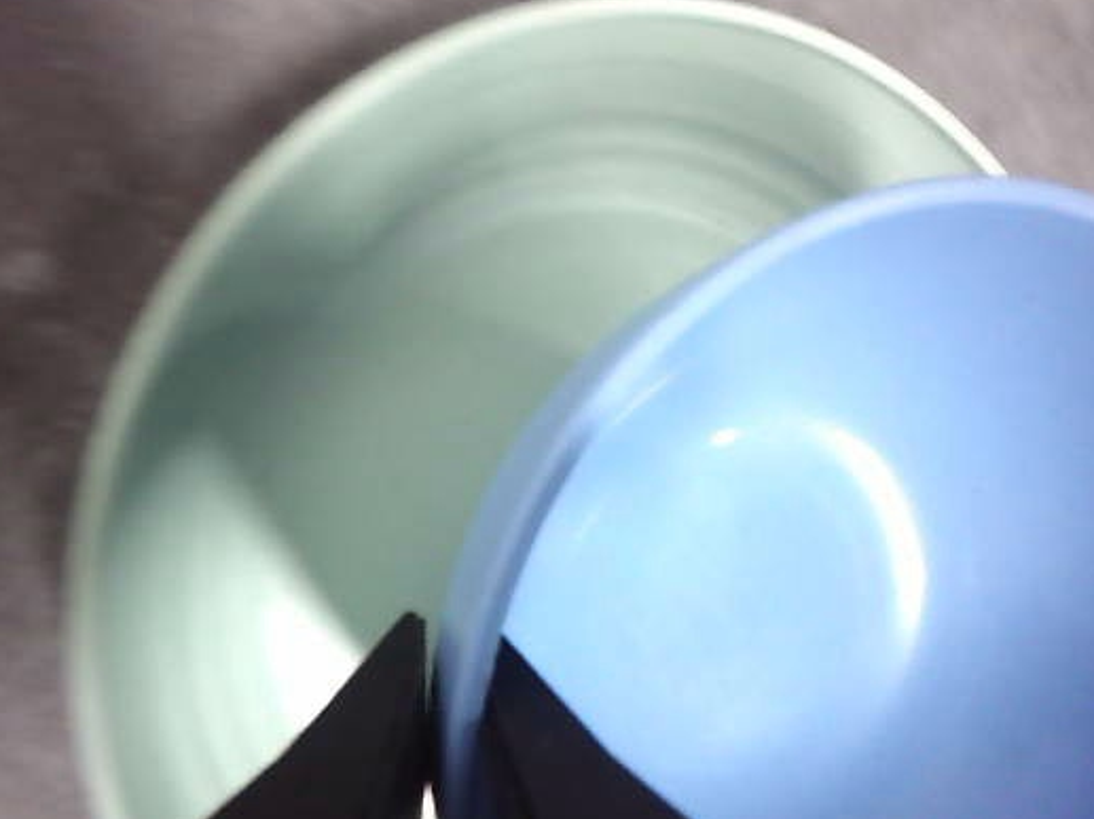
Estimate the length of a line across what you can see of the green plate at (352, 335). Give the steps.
Real span ≈ 15.9 cm
Edges: (68, 617), (799, 23)
Apparent span = √((799 − 68)² + (617 − 23)²) = 942 px
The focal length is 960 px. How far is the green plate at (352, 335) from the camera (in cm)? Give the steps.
Distance = focal length × real span ÷ apparent span = 960 × 15.9 ÷ 942 = 16.2 cm
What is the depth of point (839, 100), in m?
0.182
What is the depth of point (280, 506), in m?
0.168
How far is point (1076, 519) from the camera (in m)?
0.150
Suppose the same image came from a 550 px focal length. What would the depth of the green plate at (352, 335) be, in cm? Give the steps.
Distance = focal length × real span ÷ apparent span = 550 × 15.9 ÷ 942 = 9.3 cm
